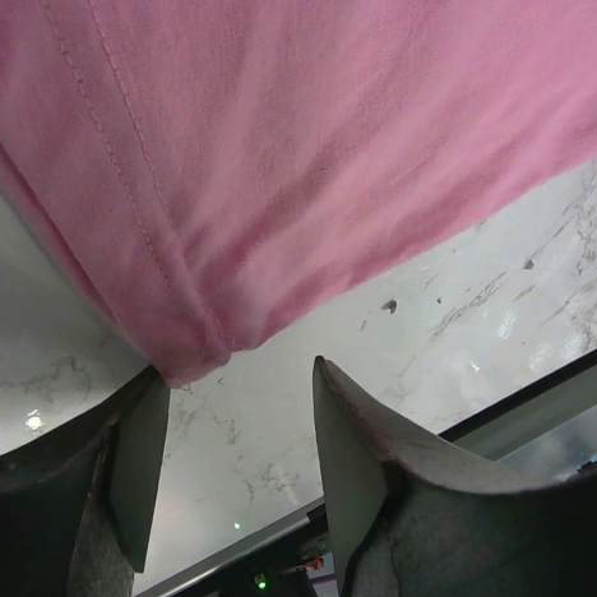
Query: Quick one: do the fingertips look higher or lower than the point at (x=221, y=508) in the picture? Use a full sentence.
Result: The fingertips are higher in the picture.
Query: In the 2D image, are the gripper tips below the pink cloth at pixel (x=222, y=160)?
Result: Yes.
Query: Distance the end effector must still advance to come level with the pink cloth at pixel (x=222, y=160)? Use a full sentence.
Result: The approach-axis offset between the TCP and the pink cloth at pixel (x=222, y=160) is 9 mm.
